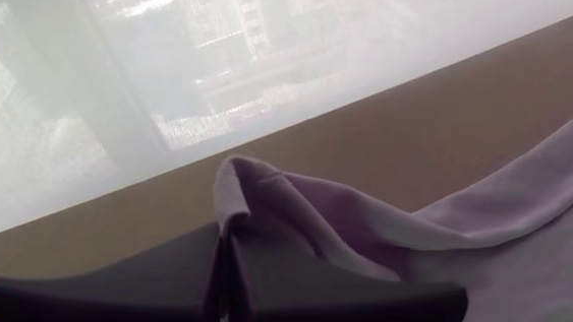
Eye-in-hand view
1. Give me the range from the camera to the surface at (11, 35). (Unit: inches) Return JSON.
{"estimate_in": 11.7}
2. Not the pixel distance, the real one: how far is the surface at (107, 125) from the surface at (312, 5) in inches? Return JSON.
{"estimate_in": 12.9}
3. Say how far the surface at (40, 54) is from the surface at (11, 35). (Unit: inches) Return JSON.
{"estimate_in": 1.8}
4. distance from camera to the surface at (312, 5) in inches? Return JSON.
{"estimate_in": 17.0}
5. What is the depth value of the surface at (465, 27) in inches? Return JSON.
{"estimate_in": 21.6}
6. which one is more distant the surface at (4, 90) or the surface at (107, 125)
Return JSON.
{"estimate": "surface at (107, 125)"}
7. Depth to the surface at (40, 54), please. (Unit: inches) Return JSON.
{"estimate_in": 13.0}
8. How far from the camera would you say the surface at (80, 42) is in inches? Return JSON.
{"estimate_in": 13.7}
